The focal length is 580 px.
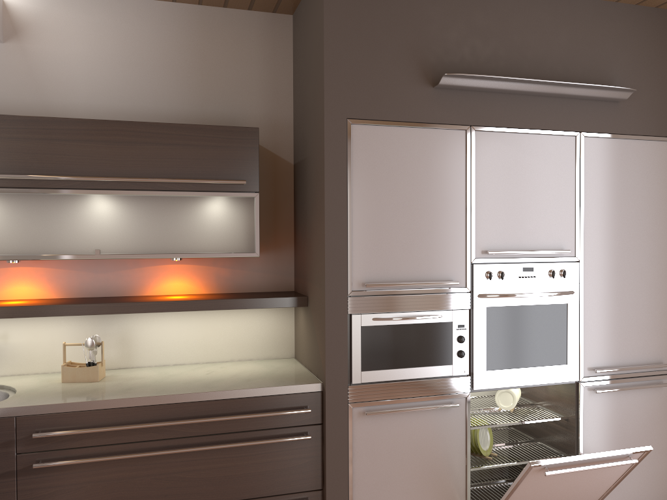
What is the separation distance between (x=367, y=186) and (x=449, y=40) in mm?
771

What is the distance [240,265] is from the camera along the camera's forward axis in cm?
296

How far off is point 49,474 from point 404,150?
194 centimetres

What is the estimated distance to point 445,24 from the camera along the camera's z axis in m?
2.60

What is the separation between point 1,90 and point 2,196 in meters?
0.59

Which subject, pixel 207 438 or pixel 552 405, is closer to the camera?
pixel 207 438

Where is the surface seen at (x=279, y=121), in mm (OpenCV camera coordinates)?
(-283, -668, 3002)

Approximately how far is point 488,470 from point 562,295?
1.24 meters

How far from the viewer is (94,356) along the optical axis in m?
2.56

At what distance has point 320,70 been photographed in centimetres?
251

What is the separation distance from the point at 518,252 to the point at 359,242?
2.55ft

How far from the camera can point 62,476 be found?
222 centimetres

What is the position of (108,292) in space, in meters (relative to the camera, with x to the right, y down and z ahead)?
(-1.08, 0.21, 2.78)

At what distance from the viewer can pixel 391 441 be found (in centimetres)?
257

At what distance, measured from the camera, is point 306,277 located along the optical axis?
2.78m

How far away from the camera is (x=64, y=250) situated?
2440mm

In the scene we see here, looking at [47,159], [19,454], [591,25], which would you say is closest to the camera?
[19,454]

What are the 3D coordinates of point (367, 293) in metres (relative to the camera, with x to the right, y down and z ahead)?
(0.15, 0.19, 2.52)

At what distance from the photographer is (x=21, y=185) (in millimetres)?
2382

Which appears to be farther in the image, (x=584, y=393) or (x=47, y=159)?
(x=584, y=393)

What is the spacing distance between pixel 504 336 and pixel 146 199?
1749mm

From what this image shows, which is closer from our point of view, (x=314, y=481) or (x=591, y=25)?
(x=314, y=481)

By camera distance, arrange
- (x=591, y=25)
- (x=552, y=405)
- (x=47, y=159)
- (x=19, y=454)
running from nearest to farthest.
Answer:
(x=19, y=454) → (x=47, y=159) → (x=591, y=25) → (x=552, y=405)
